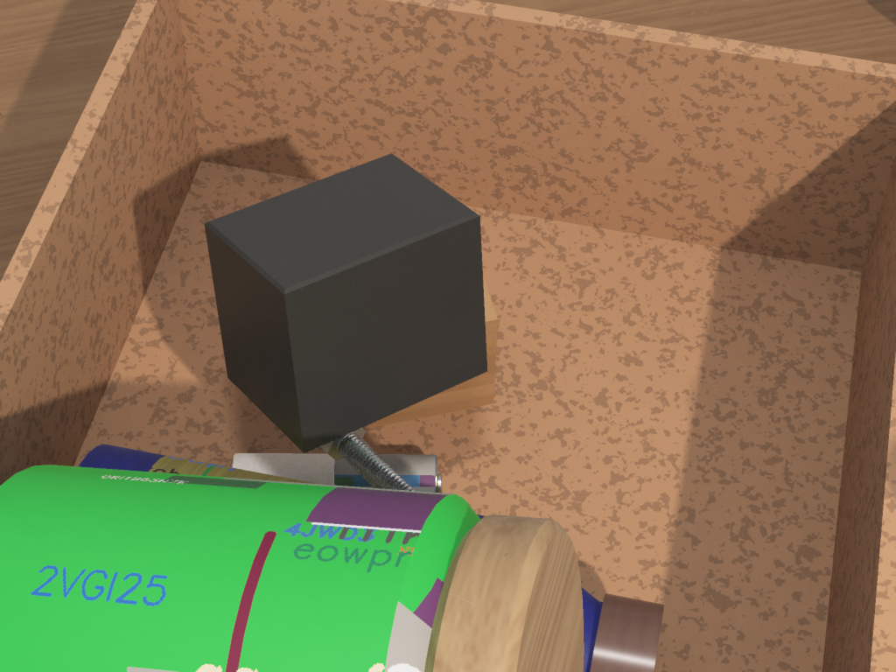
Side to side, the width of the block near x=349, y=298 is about 6.2 centimeters.
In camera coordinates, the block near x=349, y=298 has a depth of 37.0 centimeters.
